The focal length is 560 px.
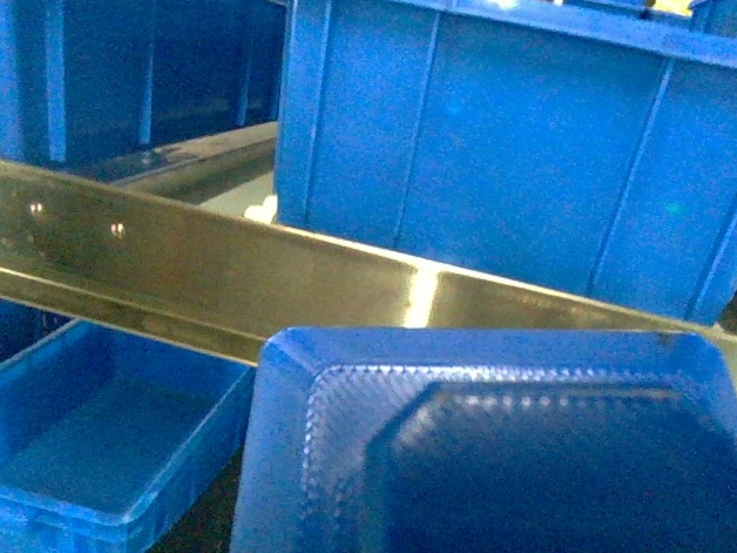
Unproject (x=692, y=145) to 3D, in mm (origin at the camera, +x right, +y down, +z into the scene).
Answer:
(191, -78, 314)

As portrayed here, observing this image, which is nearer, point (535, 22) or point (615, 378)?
point (615, 378)

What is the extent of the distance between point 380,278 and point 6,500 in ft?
1.758

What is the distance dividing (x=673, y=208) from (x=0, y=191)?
0.421 metres

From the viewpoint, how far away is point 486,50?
322mm

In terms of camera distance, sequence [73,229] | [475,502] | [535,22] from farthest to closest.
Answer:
[73,229] → [535,22] → [475,502]

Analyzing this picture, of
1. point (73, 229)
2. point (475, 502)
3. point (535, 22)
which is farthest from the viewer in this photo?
point (73, 229)

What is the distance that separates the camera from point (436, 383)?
75 millimetres

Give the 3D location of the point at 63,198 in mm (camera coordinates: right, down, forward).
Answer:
(-189, -49, 357)

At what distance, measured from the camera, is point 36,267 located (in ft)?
1.256

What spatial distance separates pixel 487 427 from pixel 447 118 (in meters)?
0.301

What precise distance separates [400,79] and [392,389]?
0.299 meters

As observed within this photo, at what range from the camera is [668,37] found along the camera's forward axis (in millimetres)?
289

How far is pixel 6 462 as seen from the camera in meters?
0.831

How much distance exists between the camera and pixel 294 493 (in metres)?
0.070

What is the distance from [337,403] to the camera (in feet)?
0.244

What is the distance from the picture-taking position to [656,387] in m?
0.072

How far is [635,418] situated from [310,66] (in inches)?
12.85

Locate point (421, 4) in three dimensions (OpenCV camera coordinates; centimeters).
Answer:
(3.0, -15.6, 31.4)

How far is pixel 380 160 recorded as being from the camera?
1.190 ft

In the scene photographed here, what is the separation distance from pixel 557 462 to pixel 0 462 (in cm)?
96.0

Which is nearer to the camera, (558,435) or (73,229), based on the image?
(558,435)
